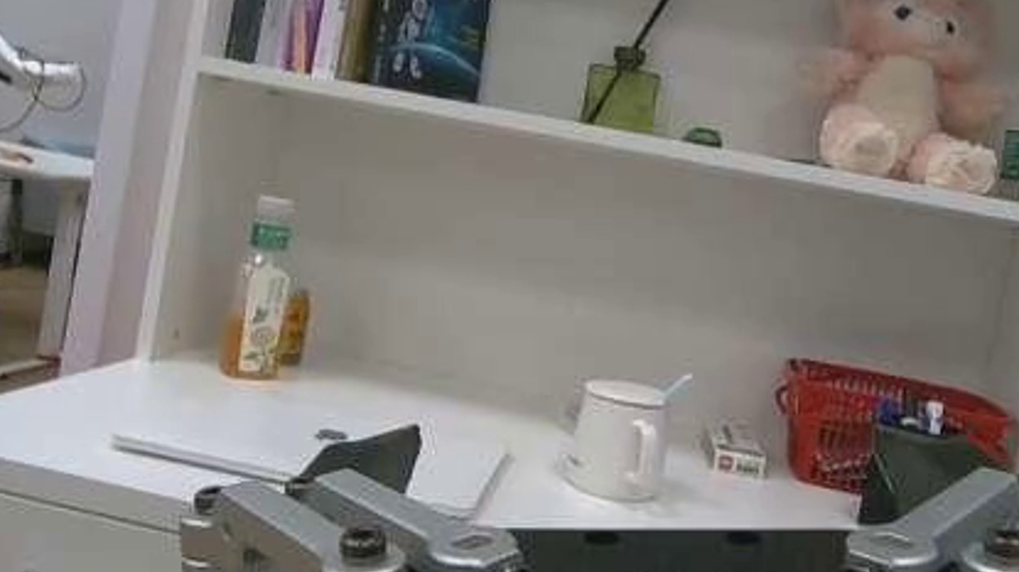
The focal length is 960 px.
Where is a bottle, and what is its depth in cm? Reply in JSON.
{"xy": [261, 293], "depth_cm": 101.5}
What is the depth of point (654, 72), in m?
1.190
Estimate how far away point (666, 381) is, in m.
1.193
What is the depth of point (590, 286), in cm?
120.1
